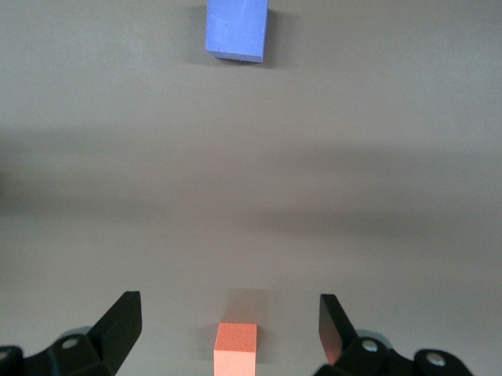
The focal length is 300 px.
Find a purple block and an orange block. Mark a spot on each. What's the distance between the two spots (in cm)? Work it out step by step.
Purple block: pixel (237, 30), depth ≈ 30.9 cm
Orange block: pixel (235, 348), depth ≈ 44.2 cm
Offset in the image plane ≈ 39.8 cm
Depth offset = 44.2 - 30.9 = 13.3 cm
Total distance = √(offset in the image plane² + depth offset²) = √(39.8² + 13.3²) = 42.0 cm
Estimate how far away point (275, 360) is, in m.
0.511
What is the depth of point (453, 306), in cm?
46.8
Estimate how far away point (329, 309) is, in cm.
12.9
